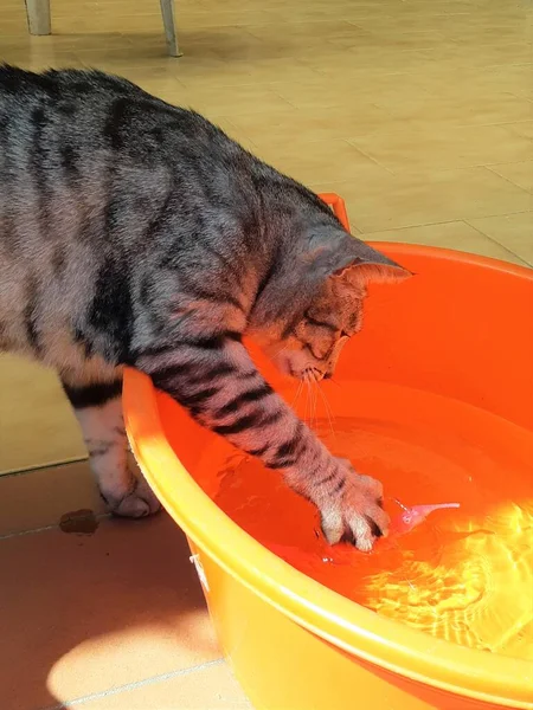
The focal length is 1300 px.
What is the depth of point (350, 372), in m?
1.041
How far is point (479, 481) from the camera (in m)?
0.965
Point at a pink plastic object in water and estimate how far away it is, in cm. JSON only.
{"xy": [415, 516], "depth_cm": 91.4}
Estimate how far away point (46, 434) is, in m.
1.016
